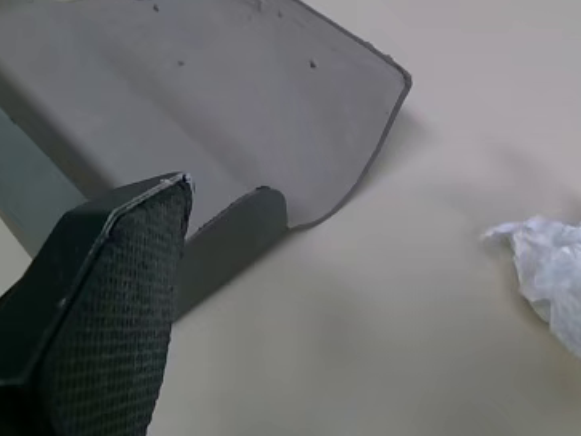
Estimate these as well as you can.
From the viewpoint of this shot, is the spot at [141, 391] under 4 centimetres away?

no

